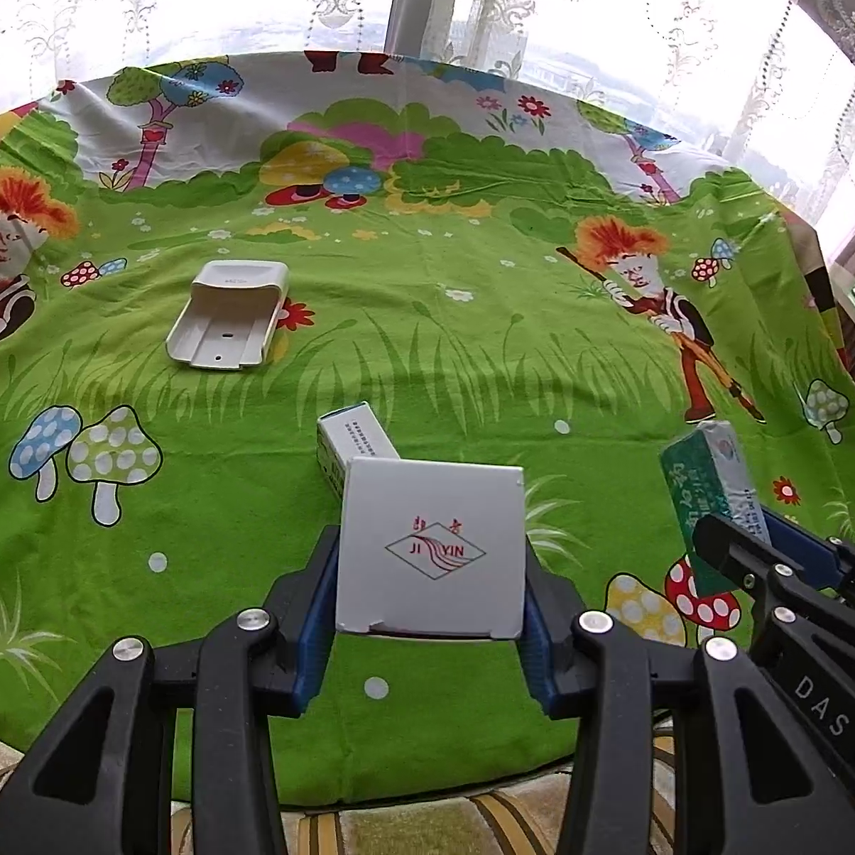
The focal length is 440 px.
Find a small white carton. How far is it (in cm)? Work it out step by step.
Position in the image: (434, 542)
Edge pixels: (340, 544), (525, 554)
Apparent size = sqrt((525 - 340)^2 + (554 - 544)^2) = 185 px
Actual size: about 4.0 cm
Distance from the camera = focal length * actual size / apparent size = 440 * 4.0 / 185 = 9.5 cm
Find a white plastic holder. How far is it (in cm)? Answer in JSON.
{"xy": [225, 324], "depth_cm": 25.4}
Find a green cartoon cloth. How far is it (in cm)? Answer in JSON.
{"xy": [541, 282], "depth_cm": 34.5}
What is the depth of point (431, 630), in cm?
8.3
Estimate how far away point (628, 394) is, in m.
0.28
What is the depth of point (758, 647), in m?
0.07
